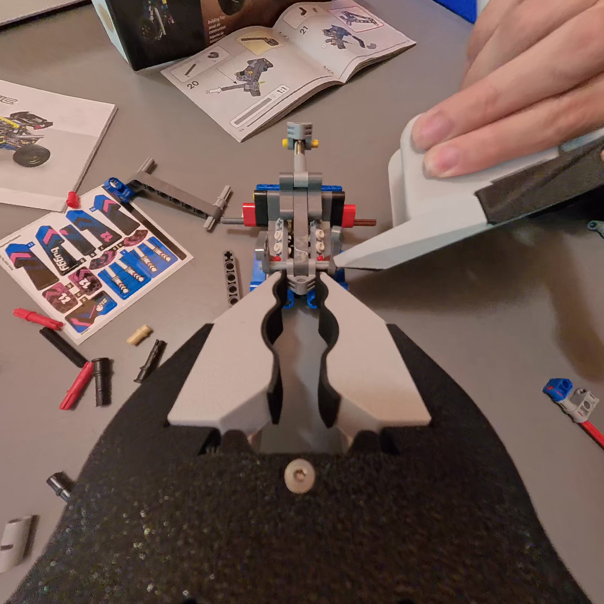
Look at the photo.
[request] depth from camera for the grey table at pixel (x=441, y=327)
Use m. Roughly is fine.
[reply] About 0.17m.
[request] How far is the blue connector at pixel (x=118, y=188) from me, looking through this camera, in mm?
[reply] About 166mm.
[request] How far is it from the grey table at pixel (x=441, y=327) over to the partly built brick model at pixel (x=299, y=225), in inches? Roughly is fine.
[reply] About 5in.
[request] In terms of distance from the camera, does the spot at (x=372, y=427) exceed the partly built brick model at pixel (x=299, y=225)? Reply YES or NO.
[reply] NO.
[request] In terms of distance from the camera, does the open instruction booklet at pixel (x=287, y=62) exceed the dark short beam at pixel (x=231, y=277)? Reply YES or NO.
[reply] YES.
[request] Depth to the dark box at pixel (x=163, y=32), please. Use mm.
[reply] About 206mm.
